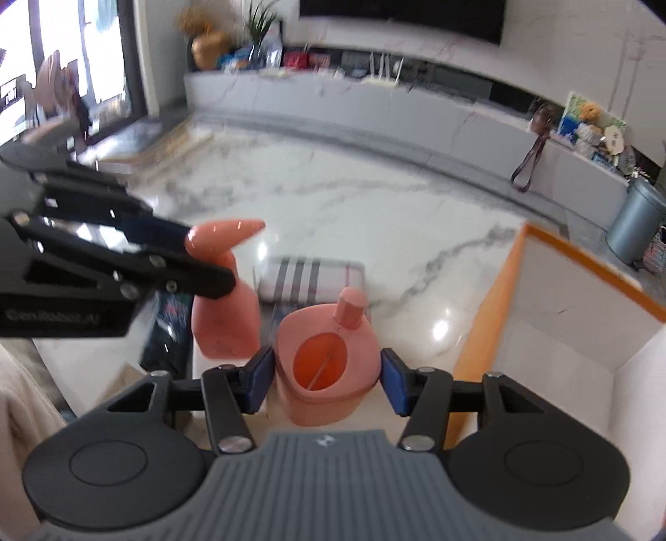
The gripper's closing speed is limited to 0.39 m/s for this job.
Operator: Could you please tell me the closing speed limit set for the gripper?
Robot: The gripper's closing speed limit is 0.39 m/s.
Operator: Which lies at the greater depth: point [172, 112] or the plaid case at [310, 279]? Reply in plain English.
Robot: Of point [172, 112] and the plaid case at [310, 279], the more remote from the camera is point [172, 112].
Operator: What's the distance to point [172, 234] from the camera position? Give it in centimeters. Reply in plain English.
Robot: In camera coordinates, point [172, 234] has a depth of 13.9 cm.
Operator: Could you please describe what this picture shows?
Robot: A gripper's jaws are around a pink container above a glossy marbled surface, with another robotic arm touching a second pink object on the left and an open box on the right.
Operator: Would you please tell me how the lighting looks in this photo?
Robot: The scene is brightly lit, with light coming through the window at the upper left and reflections on the glossy surface.
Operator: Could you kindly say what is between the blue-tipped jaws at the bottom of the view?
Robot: A pink container with an opening is between the blue-tipped jaws.
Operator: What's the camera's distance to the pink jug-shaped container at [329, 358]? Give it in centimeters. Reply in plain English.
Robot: The pink jug-shaped container at [329, 358] is at a depth of 12.7 cm.
